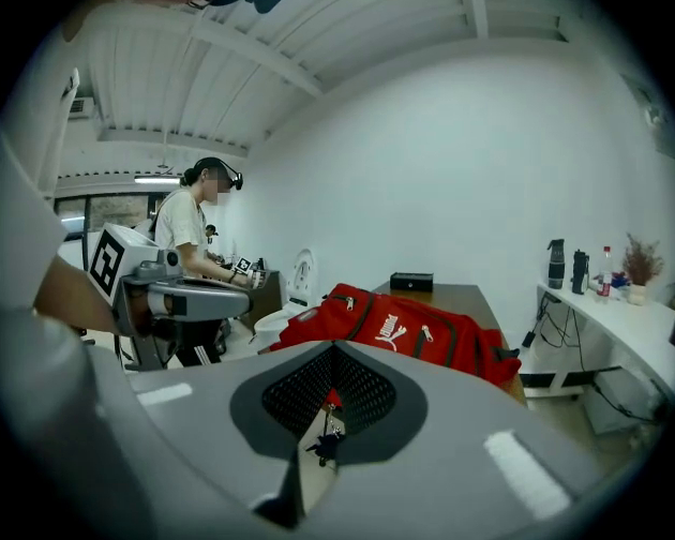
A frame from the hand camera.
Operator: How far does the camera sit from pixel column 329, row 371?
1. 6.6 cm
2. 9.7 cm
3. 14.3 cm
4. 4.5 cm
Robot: 2.
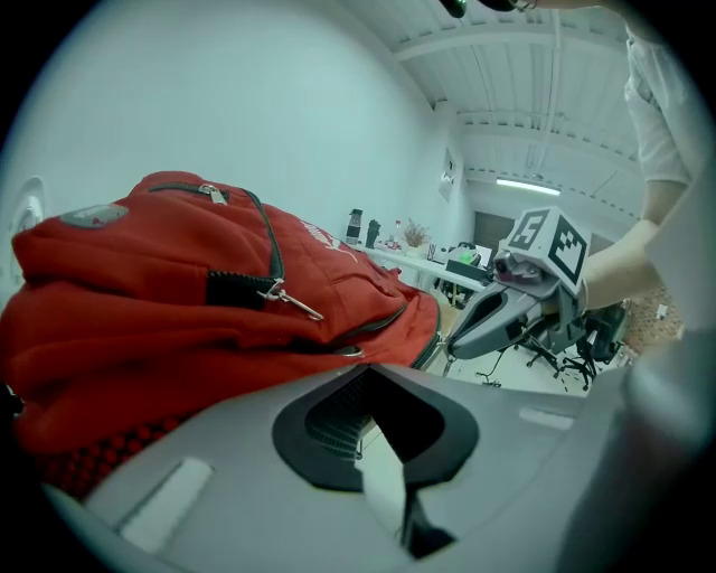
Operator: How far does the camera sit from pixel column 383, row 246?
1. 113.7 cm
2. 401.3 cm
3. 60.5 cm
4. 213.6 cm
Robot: 1.
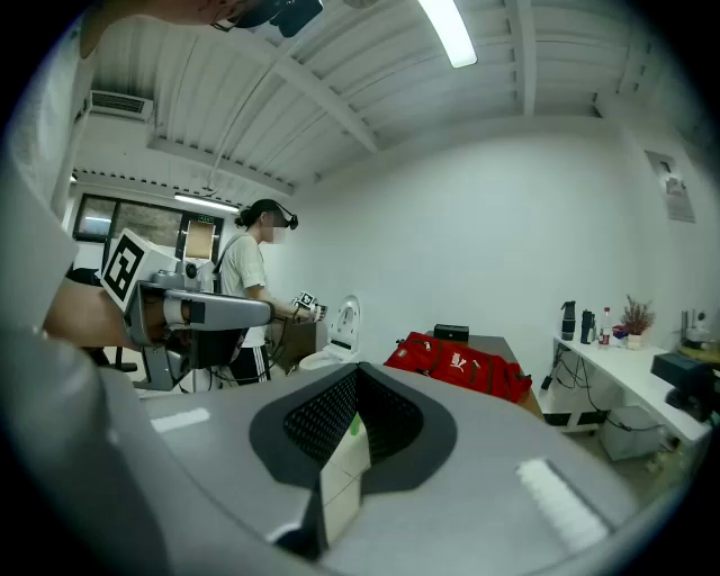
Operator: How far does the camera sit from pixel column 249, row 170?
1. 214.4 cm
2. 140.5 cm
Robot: 1.
